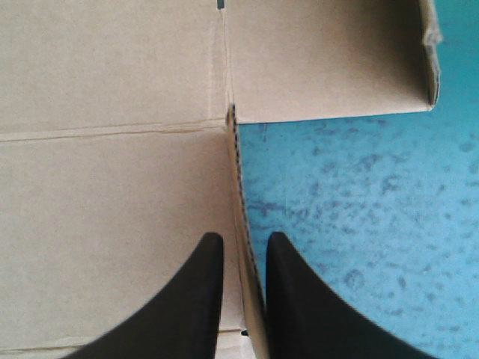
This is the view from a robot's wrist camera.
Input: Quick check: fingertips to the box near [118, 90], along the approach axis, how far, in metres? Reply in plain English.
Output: Estimated 0.080 m.
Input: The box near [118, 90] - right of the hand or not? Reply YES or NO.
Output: NO
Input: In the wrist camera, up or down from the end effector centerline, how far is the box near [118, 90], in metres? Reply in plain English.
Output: 0.042 m up relative to the gripper axis.
